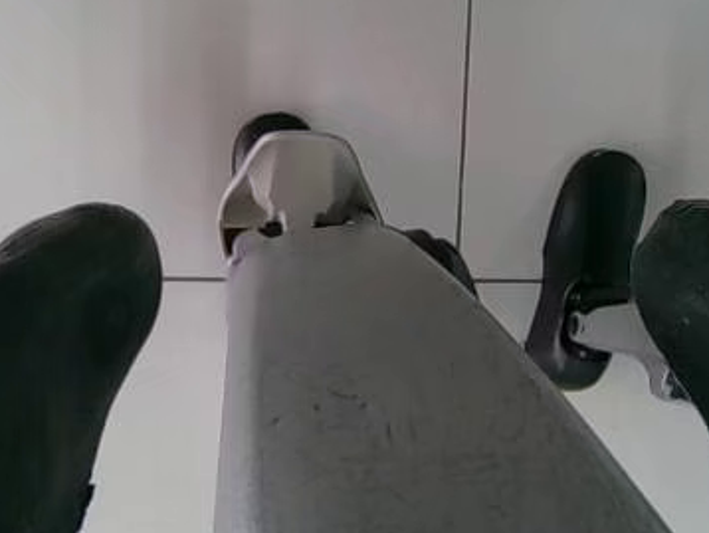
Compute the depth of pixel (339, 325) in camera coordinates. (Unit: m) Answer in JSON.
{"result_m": 0.161}
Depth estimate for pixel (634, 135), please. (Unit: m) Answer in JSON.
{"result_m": 0.619}
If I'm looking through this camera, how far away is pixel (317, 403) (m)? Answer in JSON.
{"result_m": 0.133}
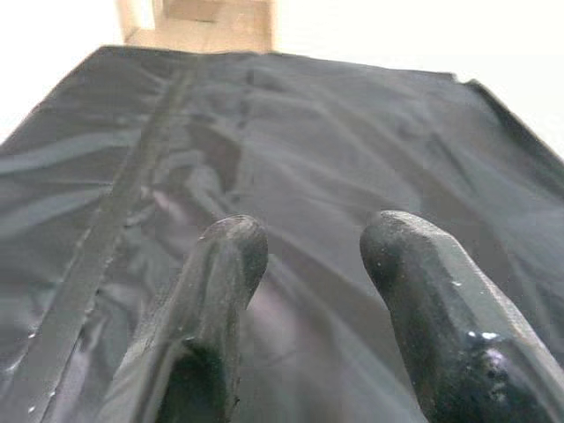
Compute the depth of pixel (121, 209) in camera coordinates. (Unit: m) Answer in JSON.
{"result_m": 0.236}
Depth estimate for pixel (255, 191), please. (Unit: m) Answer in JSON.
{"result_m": 0.259}
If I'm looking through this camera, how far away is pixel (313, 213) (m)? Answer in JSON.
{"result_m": 0.248}
